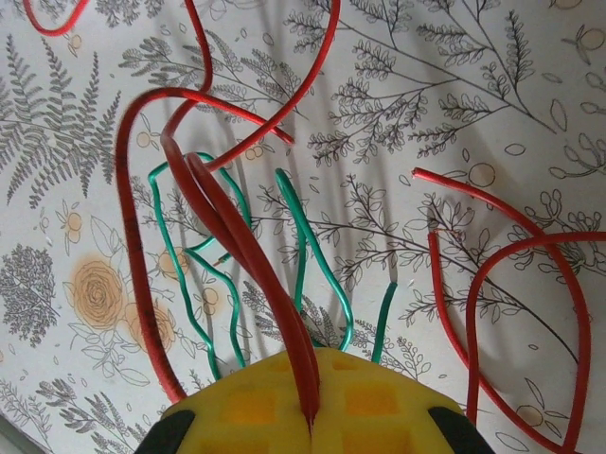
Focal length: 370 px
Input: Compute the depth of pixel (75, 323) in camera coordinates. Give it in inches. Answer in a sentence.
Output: Seen from the camera, pixel (75, 323) lies at a depth of 8 in.
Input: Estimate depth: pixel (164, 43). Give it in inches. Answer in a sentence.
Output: The scene depth at pixel (164, 43) is 7 in.
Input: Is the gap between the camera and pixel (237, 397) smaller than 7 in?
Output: yes
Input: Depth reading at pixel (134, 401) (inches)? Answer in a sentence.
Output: The range from the camera to pixel (134, 401) is 8 in.
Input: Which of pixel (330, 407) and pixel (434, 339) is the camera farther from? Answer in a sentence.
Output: Out of pixel (330, 407) and pixel (434, 339), the one further from the camera is pixel (434, 339).
